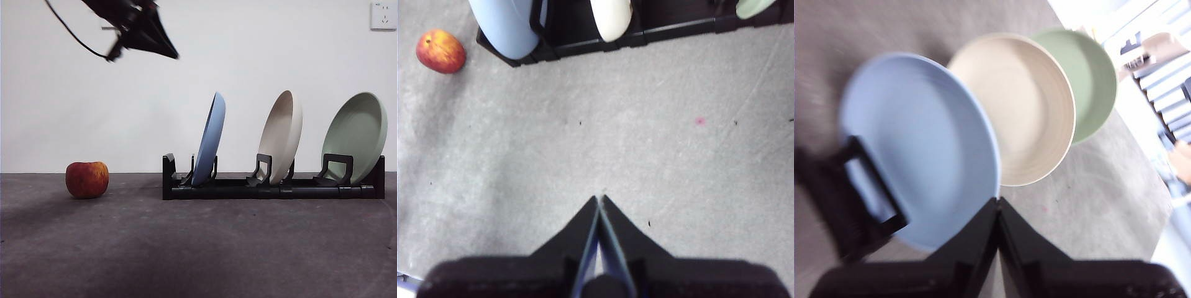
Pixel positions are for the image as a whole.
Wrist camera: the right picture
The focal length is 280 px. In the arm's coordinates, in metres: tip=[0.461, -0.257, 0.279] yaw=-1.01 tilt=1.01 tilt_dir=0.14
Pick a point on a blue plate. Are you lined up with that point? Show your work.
Blue plate: pixel (918, 143)
Going straight down, the gripper lands at: (870, 276)
Error right in the image ≈ 0.001 m
Error up in the image ≈ 0.120 m
Image right, in the arm's axes = (cos(yaw), sin(yaw)) = (cos(-1.01), sin(-1.01)) = (0.532, -0.847)
Image up, in the arm's axes = (-sin(yaw), cos(yaw)) = (0.847, 0.532)
Move = error right × image right + error up × image up = 0.001 × (0.532, -0.847) + 0.120 × (0.847, 0.532) = (0.102, 0.063) m
Goal = tip + move = (0.461, -0.257) + (0.102, 0.063) = (0.563, -0.194) m
Length of the move = √(0.102² + 0.063²) = 0.120 m
Lined up (within 0.02 m)? 0.120 ≥ 0.02, so no
